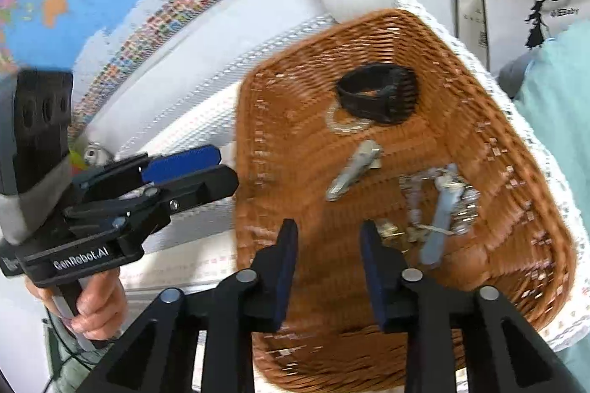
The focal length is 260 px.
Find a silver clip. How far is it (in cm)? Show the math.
Location: (366, 157)
Edge pixels: (340, 197), (378, 144)
Apparent size = sqrt((378 - 340)^2 + (197 - 144)^2) = 65 px
Physical size ≈ 5.1 cm
Distance = focal length * physical size / apparent size = 260 * 5.1 / 65 = 20.4 cm
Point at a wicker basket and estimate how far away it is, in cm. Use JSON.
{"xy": [328, 347], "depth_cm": 13.8}
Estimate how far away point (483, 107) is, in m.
0.141
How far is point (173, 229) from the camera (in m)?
0.294
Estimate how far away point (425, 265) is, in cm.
15.1
